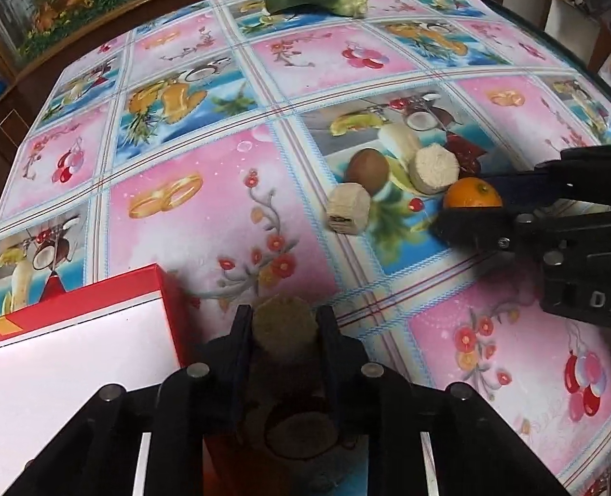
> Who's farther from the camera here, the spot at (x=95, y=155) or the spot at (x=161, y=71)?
the spot at (x=161, y=71)
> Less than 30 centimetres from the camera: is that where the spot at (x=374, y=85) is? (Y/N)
Y
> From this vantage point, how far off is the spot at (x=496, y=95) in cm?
19.6 centimetres
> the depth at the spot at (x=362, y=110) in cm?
18.9 centimetres
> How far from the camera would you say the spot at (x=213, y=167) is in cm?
17.6 centimetres
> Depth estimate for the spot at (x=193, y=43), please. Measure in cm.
28.2 centimetres
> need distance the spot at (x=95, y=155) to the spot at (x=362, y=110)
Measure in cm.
22.1 centimetres
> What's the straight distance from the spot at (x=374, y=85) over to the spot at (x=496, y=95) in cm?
11.5 centimetres
